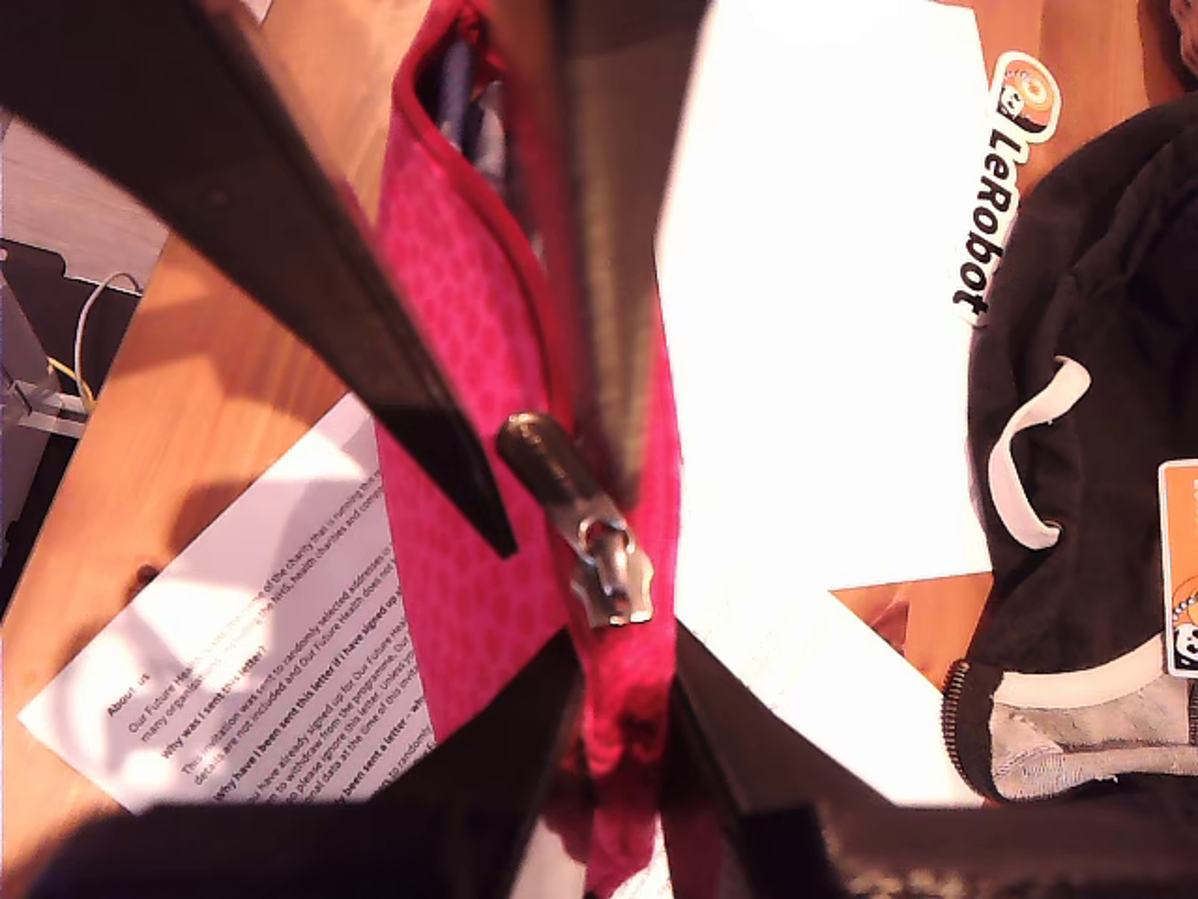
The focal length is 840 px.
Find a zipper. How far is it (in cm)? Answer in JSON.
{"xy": [547, 459], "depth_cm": 10.9}
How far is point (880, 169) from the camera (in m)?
0.42
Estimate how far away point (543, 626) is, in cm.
14.1
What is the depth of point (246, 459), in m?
0.29
